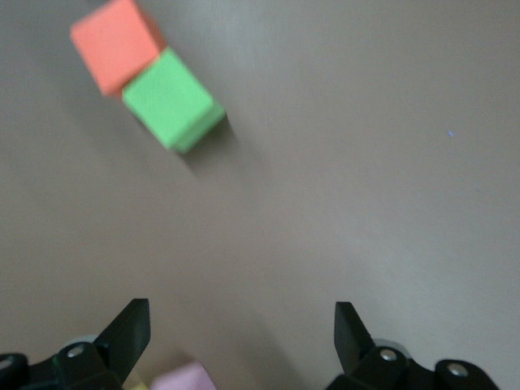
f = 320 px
**To get the red block at <118, 40> centred in the shot as soon as possible, should the camera turn left or right?**
left

**In a 180-degree rotated copy of this photo, is the gripper to the right of the red block at <118, 40>?**
no

**In a left-to-right scan of the image, is the green block at <165, 97> met before or after the midpoint?**
before

